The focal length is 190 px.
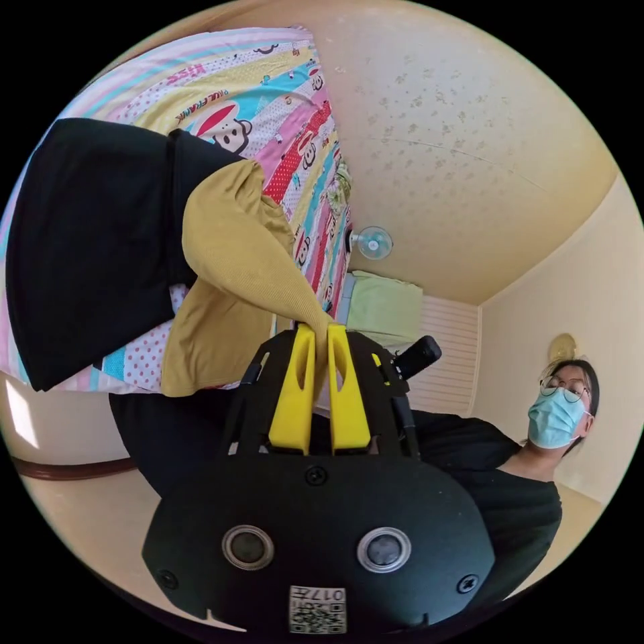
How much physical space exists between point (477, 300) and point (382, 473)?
339.7 centimetres

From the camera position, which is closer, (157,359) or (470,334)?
(157,359)

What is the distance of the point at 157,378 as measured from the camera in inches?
10.93

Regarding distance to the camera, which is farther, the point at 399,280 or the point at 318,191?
the point at 399,280

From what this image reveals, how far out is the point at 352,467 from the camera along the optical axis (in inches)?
1.90

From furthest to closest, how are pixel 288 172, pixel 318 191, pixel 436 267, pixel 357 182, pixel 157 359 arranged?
pixel 436 267 → pixel 357 182 → pixel 318 191 → pixel 288 172 → pixel 157 359

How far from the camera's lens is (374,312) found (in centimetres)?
250.4

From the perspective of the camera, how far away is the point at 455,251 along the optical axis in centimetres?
162.9

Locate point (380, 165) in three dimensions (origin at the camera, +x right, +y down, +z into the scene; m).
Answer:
(0.411, -1.180, 1.031)

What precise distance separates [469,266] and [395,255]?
35.95 inches

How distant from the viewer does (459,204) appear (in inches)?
43.62

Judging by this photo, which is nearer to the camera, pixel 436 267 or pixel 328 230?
pixel 328 230

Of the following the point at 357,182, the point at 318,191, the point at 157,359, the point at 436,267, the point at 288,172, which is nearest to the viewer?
the point at 157,359

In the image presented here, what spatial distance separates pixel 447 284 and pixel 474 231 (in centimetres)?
106.8

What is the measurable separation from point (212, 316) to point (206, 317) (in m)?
0.021

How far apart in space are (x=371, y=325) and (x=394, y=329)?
324 mm

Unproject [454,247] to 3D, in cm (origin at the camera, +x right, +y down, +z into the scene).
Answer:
(136.3, -84.1, 159.6)

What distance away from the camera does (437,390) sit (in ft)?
8.015

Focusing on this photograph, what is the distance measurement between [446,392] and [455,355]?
570mm

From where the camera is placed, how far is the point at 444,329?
2582 millimetres

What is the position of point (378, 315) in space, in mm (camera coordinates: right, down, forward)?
(733, -175, 2497)

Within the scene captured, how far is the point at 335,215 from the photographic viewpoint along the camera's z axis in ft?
3.966

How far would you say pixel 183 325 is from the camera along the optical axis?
0.999ft
